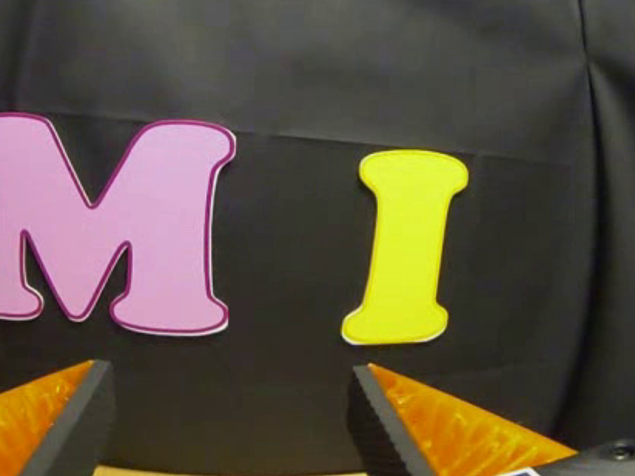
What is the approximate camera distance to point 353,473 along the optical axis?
2.537ft

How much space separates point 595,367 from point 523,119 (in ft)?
1.647

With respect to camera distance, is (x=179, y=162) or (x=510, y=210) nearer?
(x=179, y=162)

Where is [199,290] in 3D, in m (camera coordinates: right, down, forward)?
(-0.148, 0.079, 0.613)

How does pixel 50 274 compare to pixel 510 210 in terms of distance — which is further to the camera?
pixel 510 210

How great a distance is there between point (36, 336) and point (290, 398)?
1.206 ft

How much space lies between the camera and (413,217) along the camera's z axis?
679 mm

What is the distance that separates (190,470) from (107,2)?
32.23 inches

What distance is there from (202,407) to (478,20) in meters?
0.796

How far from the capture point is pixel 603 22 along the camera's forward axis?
2.405 ft

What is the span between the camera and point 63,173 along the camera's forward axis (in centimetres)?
55.1

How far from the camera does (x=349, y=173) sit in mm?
649

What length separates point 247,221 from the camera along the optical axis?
62.0cm

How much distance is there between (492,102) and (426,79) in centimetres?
12.3

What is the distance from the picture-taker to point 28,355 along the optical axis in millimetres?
585

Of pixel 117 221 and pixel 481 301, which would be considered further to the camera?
pixel 481 301

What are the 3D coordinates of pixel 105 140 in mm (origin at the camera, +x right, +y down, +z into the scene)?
(-265, -134, 562)

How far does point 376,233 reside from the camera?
2.193 feet

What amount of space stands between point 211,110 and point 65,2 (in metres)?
0.277

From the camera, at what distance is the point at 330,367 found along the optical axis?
681 millimetres

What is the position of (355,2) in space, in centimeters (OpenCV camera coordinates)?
(6.8, -38.6, 64.2)
